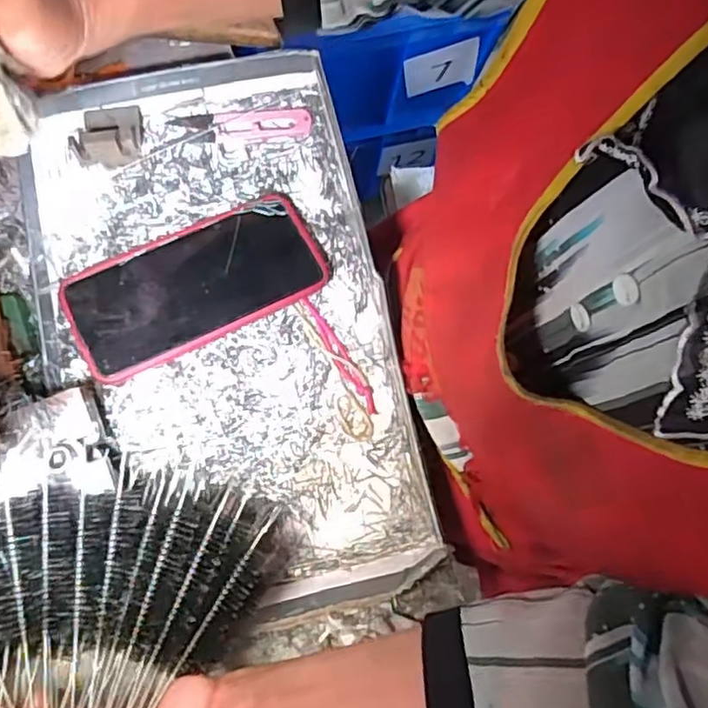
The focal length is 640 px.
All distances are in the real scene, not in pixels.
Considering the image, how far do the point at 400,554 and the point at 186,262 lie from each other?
9.04 inches

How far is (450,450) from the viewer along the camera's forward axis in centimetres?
39.8

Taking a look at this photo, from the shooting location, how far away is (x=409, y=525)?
16.02 inches

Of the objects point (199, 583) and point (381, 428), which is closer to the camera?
point (199, 583)

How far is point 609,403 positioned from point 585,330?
0.032m

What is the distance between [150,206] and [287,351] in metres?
0.139

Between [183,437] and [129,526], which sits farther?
[183,437]

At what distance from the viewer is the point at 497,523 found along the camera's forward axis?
419mm

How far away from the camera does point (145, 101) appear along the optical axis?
0.441 meters

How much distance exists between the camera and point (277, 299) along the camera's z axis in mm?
408

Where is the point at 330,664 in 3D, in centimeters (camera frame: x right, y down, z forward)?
(-1.1, 14.1, 29.8)

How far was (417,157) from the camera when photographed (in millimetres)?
1082

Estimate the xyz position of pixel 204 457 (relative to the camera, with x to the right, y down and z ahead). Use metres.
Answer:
(-0.093, 0.064, 0.395)

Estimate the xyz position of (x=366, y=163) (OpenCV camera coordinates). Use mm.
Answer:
(21, -332, 1096)

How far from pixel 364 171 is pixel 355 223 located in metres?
0.705

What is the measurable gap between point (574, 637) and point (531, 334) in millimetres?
143

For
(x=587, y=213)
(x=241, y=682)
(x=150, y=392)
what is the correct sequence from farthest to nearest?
(x=150, y=392)
(x=241, y=682)
(x=587, y=213)

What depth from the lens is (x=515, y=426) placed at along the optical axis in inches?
13.29

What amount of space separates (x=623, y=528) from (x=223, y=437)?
23.1 cm

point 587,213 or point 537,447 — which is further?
point 537,447

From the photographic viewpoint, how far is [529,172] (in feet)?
0.886

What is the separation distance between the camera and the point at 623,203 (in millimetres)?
239

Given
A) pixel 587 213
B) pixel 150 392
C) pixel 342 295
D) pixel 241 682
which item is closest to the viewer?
pixel 587 213
